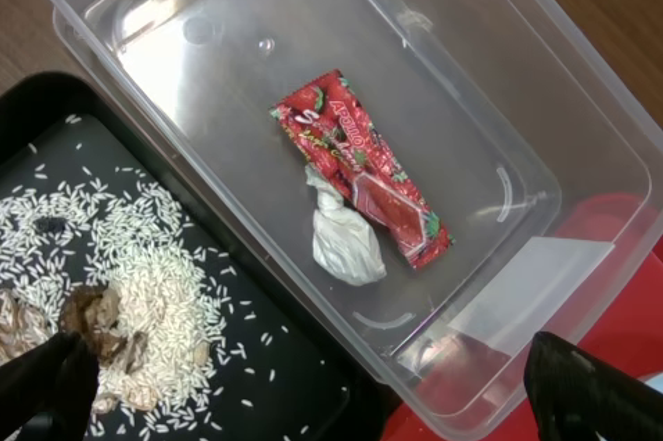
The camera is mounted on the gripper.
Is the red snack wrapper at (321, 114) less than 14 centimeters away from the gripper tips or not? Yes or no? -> no
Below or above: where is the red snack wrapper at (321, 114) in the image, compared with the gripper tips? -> above
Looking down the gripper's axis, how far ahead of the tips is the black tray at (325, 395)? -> 4.9 inches
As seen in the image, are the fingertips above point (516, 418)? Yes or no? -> yes
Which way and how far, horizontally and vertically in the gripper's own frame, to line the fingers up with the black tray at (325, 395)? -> right: 0.3 inches / down: 6.3 inches
